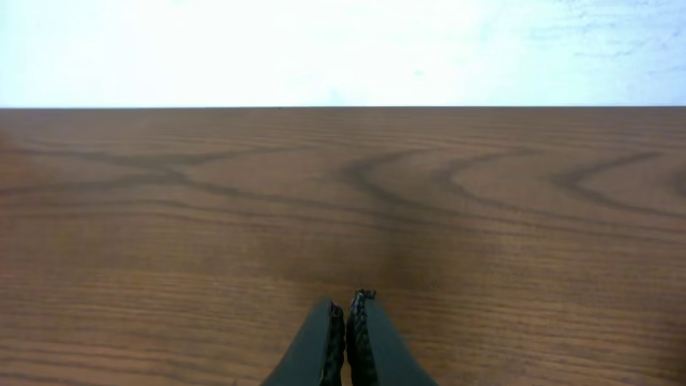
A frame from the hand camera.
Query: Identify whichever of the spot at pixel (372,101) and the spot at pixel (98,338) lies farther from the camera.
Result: spot at pixel (372,101)
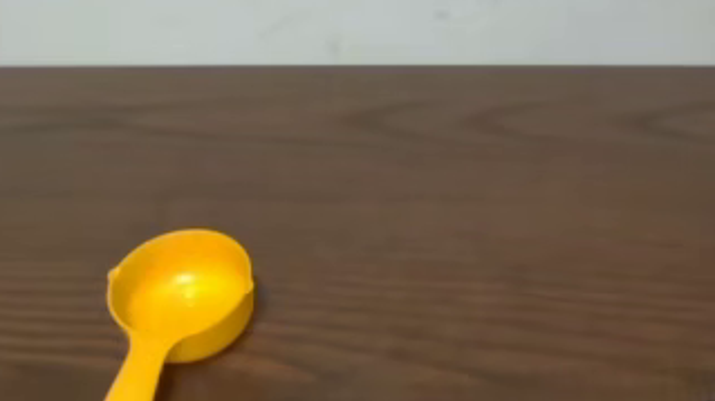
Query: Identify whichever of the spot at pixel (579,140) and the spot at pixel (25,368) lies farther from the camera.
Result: spot at pixel (579,140)
